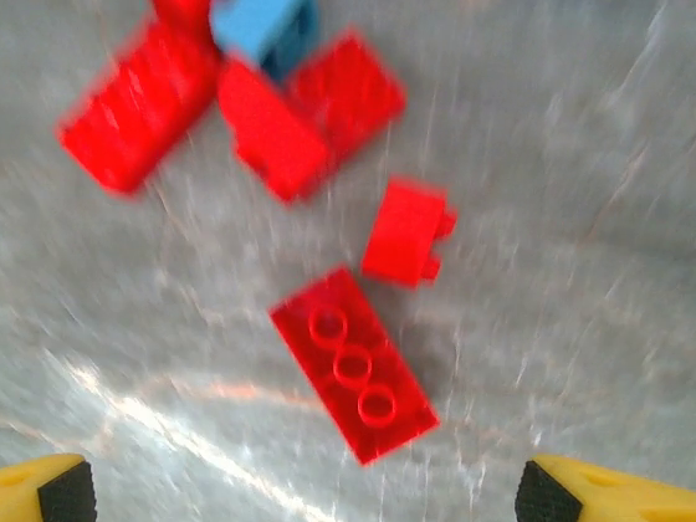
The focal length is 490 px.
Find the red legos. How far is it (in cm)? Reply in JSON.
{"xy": [138, 105], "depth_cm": 17.7}
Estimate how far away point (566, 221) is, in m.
0.177
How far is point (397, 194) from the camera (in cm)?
15.6
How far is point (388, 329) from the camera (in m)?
0.187
